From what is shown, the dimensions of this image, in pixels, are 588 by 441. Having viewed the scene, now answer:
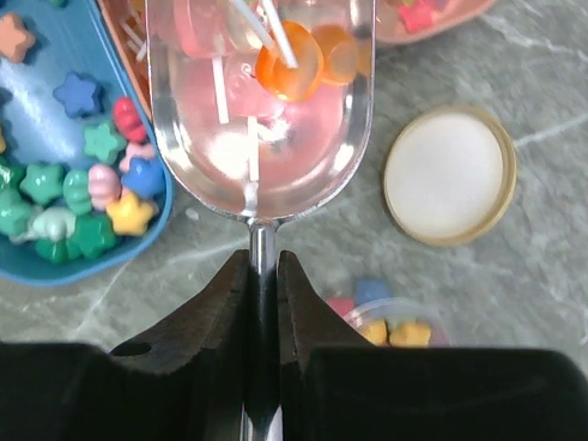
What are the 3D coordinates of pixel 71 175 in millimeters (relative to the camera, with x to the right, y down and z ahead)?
(-115, -23, 239)

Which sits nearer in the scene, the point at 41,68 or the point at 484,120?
the point at 41,68

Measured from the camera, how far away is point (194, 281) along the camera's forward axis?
285mm

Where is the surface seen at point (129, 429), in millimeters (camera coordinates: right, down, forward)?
(-13, 16, 37)

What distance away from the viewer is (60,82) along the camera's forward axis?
0.796 feet

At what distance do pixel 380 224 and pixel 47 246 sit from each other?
192 mm

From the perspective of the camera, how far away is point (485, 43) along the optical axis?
28.4 centimetres

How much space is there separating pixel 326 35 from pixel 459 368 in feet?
0.32

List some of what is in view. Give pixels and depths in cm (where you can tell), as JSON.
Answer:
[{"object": "small clear jar", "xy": [391, 322]}, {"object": "clear scoop", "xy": [261, 177]}, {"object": "round white lid", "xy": [448, 174], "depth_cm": 29.7}, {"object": "blue tray", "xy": [70, 136], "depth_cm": 24.8}]

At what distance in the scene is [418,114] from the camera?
0.29 m

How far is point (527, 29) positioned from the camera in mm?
287

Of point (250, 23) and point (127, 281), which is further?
point (127, 281)

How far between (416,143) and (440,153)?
0.057 feet

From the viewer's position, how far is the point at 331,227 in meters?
0.29

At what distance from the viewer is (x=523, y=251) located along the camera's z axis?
321 millimetres

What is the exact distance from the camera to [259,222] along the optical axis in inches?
4.90

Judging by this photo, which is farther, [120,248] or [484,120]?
[484,120]

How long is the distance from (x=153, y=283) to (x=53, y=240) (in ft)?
0.21
